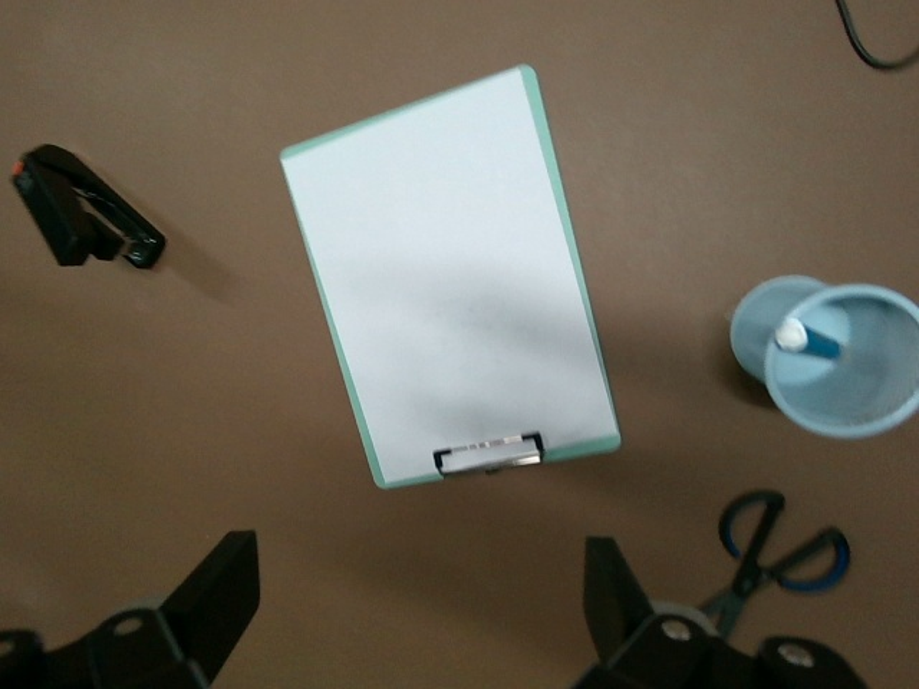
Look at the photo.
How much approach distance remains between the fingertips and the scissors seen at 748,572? About 10.4in, forward only.
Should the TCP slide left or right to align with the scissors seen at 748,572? From what I can see, right.
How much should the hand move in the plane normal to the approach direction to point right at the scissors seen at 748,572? Shift 9.6in right and 6.1in down.
